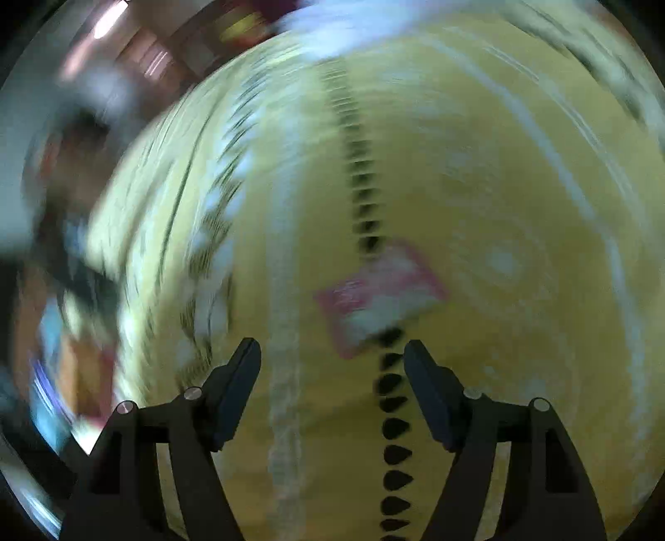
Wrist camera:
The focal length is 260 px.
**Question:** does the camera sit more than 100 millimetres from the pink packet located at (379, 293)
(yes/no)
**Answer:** yes

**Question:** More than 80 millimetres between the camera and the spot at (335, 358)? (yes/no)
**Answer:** yes

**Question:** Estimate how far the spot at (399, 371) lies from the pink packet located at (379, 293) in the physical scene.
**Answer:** about 58 millimetres

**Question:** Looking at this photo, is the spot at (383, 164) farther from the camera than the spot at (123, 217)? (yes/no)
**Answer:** no

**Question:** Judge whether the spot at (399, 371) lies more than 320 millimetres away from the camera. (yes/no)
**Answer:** no

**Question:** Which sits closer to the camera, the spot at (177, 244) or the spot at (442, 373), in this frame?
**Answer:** the spot at (442, 373)

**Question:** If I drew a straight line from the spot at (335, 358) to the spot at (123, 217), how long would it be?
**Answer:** about 750 millimetres

